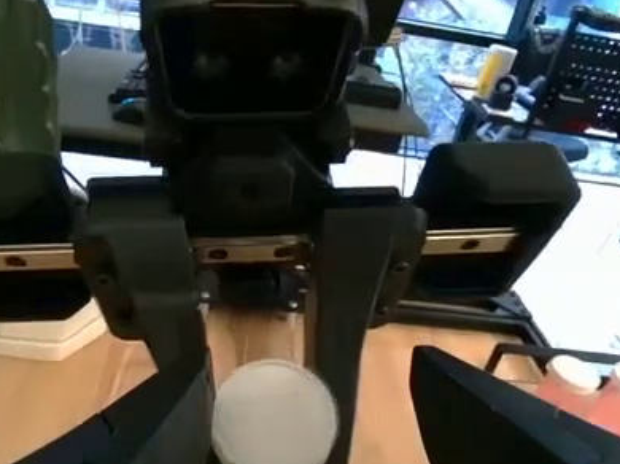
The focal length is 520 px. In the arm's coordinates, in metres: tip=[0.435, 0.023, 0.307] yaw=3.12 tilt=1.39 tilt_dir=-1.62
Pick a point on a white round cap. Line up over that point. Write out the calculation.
White round cap: pixel (277, 415)
Where the gripper would land: (314, 392)
Gap right in the picture ≈ -0.007 m
Gap up in the picture ≈ -0.004 m
Picture right, in the arm's axes = (cos(yaw), sin(yaw)) = (cos(3.12), sin(3.12)) = (-1.000, 0.022)
Picture up, in the arm's axes = (-sin(yaw), cos(yaw)) = (-0.022, -1.000)
Move = gap right × picture right + gap up × picture up = -0.007 × (-1.000, 0.022) + (-0.004) × (-0.022, -1.000) = (0.007, 0.004) m
Goal = tip + move = (0.435, 0.023) + (0.007, 0.004) = (0.442, 0.027) m
Distance to move = √(0.007² + 0.004²) = 0.008 m
Lined up before the move (within 0.02 m)? 0.008 < 0.02, so yes
